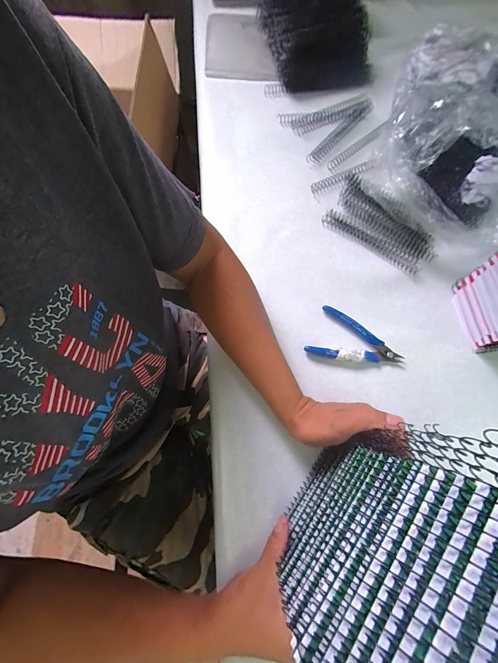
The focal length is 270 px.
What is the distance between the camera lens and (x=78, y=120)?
6.25 inches

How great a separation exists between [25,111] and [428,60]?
0.60 meters

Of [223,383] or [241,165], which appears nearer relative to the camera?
[223,383]

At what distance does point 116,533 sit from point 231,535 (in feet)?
0.77

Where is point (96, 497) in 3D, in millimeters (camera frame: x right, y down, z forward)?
(-221, 242, 398)

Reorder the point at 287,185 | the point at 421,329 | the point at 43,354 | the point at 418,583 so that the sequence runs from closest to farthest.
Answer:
the point at 418,583 < the point at 43,354 < the point at 421,329 < the point at 287,185

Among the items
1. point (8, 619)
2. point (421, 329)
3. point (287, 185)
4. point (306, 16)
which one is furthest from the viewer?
point (306, 16)

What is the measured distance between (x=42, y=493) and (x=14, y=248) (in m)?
0.20

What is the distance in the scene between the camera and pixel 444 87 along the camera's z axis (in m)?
0.45

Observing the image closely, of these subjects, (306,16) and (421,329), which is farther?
(306,16)

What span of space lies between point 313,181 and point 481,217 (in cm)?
25.5

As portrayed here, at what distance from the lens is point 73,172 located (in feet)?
0.56

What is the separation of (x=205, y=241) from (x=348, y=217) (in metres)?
0.24

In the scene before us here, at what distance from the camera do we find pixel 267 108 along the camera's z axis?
0.48 m

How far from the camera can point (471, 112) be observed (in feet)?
1.13

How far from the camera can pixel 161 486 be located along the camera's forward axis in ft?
1.55

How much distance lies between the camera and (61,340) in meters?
0.20

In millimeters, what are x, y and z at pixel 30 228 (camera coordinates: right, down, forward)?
(-126, -59, 159)

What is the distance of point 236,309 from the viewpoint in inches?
12.05

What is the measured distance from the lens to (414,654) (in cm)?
10.5

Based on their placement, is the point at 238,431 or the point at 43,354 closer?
the point at 43,354

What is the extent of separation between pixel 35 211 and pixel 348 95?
55.0cm

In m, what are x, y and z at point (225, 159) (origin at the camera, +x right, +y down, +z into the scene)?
(-0.040, -0.290, 0.462)
